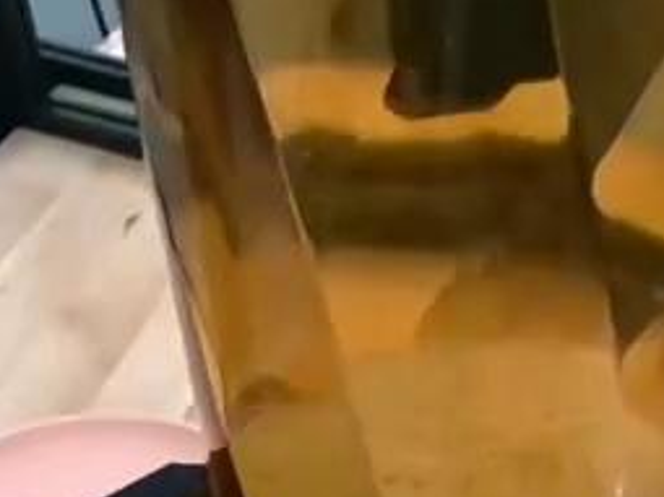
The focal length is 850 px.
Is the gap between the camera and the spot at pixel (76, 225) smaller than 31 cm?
No

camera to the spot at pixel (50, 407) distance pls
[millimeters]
439 mm

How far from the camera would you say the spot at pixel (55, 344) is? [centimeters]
47 cm

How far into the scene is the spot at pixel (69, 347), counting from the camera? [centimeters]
47 cm

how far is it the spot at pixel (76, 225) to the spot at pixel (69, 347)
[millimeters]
96 mm

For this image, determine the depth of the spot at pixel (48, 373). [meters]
0.45 m

